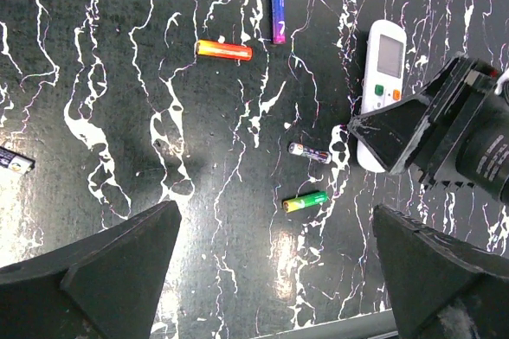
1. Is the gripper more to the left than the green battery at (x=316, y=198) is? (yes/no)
yes
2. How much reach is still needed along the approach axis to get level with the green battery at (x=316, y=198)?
0.098 meters
